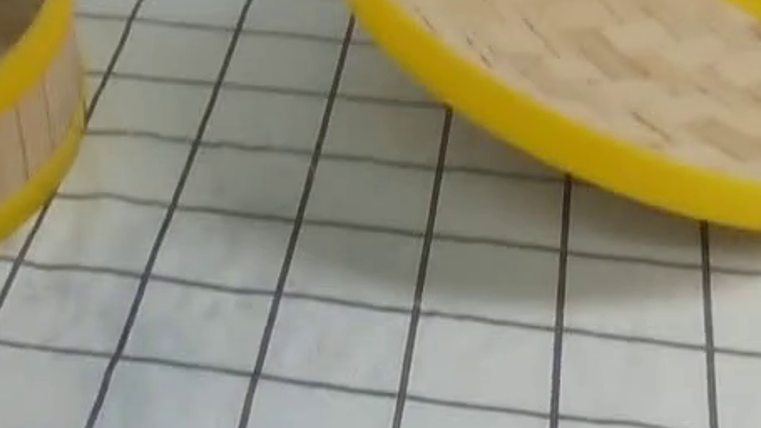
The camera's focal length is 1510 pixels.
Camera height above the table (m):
0.363
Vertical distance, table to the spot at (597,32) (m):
0.023
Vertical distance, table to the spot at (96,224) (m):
0.000
